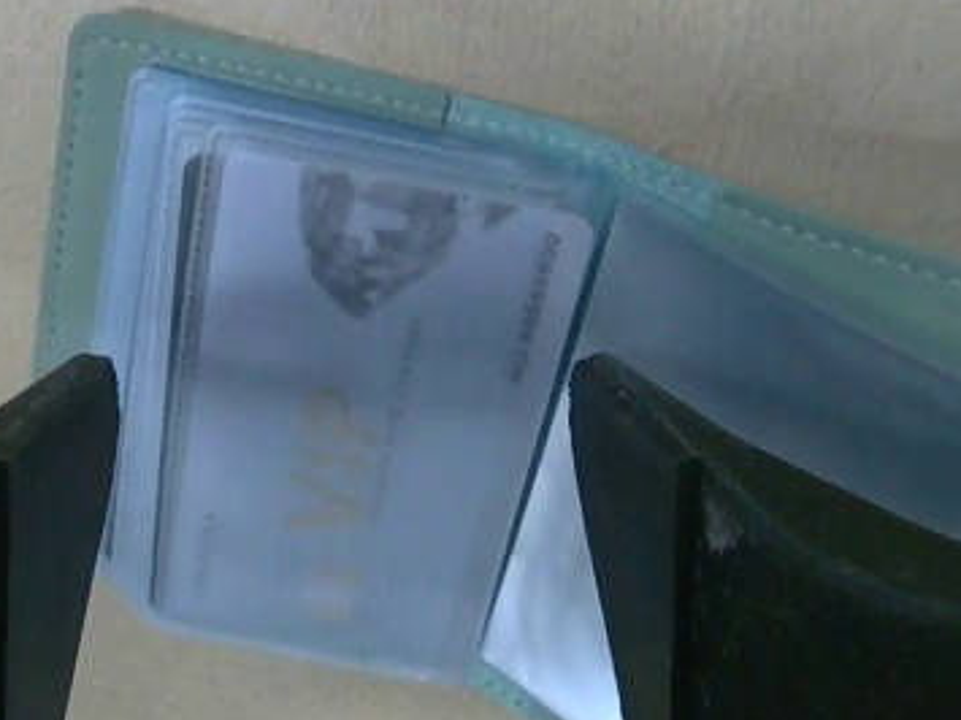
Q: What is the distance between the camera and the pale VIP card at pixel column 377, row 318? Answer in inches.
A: about 6.3 inches
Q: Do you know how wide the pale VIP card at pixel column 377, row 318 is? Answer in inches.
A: about 2.2 inches
